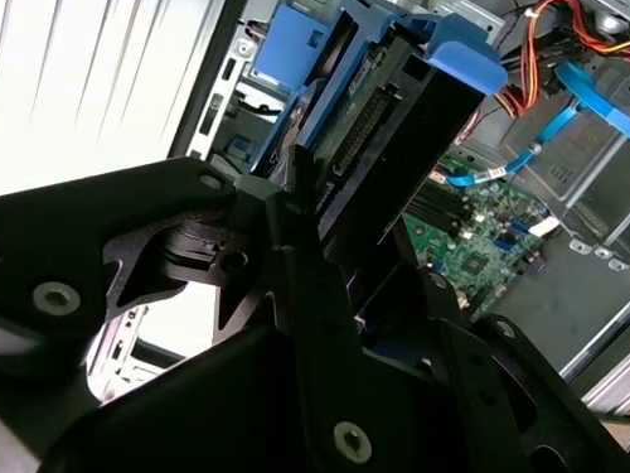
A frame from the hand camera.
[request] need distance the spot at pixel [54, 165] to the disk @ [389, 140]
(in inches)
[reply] 18.3 inches
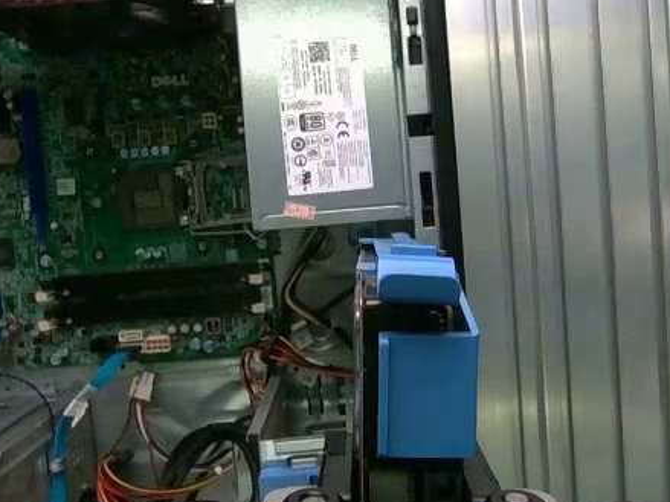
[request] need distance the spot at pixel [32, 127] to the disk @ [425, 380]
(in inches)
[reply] 16.0 inches
